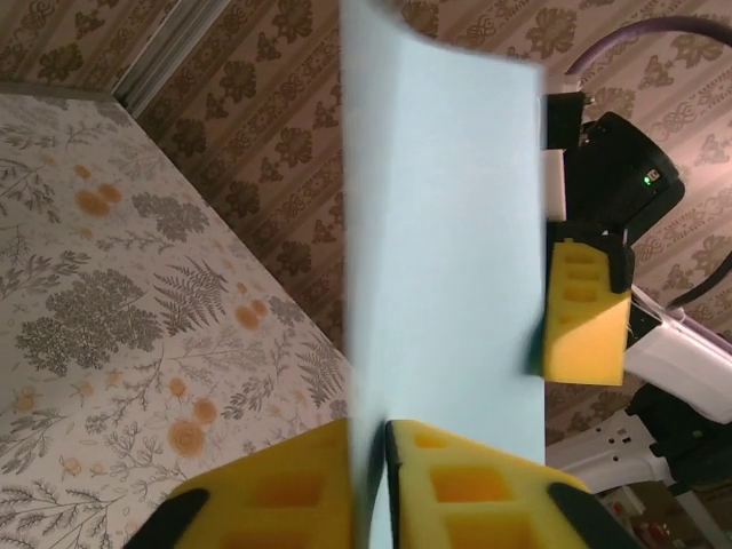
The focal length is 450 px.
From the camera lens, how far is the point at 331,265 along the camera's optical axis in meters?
0.806

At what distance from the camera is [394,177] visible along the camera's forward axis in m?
0.097

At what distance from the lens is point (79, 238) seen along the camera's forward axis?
48.9cm

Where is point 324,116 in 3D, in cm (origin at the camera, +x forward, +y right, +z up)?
(73.2, -7.5, 26.2)

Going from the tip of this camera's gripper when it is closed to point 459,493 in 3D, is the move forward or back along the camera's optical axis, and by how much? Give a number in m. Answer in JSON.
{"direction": "back", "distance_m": 0.029}

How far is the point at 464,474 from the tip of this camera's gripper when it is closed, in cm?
2.9

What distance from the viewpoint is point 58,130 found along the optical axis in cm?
56.9

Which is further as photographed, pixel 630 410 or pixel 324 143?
pixel 324 143

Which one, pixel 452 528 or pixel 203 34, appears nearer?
pixel 452 528

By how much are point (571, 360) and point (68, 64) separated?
76.6cm

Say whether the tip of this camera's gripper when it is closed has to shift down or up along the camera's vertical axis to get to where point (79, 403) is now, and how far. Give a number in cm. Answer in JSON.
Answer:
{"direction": "down", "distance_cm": 7.6}

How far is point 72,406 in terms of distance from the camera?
374 millimetres

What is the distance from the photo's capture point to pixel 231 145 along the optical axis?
0.777m

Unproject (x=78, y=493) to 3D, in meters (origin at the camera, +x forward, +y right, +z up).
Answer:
(0.339, -0.224, -0.168)

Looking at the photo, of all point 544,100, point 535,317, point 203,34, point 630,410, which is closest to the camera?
point 535,317

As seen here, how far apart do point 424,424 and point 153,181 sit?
0.686 m

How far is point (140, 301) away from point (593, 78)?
0.656m

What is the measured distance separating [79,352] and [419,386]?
1.347 ft

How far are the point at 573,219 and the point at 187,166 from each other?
2.386 ft

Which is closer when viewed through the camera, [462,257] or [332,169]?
[462,257]

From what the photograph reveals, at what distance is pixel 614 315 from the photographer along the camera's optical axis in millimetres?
144

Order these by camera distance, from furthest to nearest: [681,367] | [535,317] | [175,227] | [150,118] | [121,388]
[150,118] → [175,227] → [121,388] → [681,367] → [535,317]

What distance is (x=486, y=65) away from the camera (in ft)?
0.356

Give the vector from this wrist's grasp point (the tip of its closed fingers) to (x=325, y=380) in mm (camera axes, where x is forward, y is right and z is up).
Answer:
(594, -71, -128)

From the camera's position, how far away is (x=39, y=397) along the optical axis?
0.359 m

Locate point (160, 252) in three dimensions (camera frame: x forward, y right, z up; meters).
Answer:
(0.578, -0.273, 0.030)

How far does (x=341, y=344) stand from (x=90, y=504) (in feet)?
1.758
